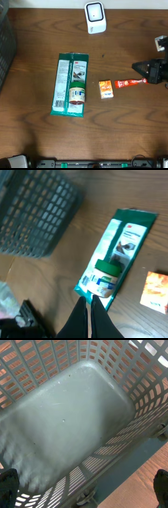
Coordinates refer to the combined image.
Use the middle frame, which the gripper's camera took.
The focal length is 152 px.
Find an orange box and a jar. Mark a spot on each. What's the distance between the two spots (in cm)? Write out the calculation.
Orange box: at (157, 292), depth ≈ 31.2 cm
Jar: at (106, 278), depth ≈ 36.4 cm
Offset across the image ≈ 10.3 cm
Depth offset = 36.4 - 31.2 = 5.2 cm
Straight-line distance = √(offset across the image² + depth offset²) = √(10.3² + 5.2²) = 11.5 cm
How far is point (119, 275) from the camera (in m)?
0.402
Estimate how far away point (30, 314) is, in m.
0.615
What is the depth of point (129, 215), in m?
0.433
